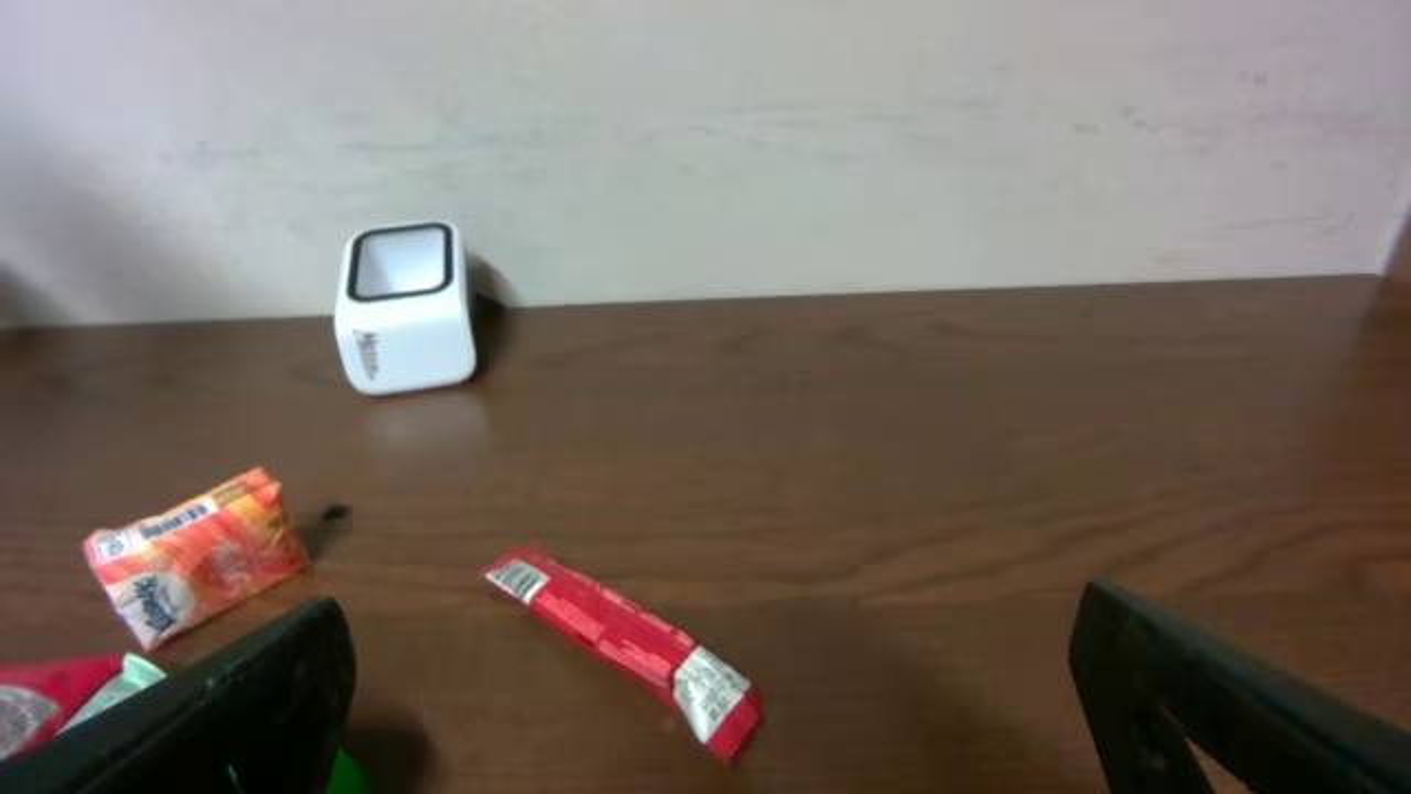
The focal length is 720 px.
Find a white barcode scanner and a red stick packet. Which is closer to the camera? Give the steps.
White barcode scanner: pixel (404, 338), depth ≈ 47.6 cm
Red stick packet: pixel (585, 609), depth ≈ 29.8 cm
Compare the depths: 29.8 < 47.6
Closer to the camera: red stick packet
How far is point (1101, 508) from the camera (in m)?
0.354
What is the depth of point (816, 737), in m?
0.258
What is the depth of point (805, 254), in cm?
57.9
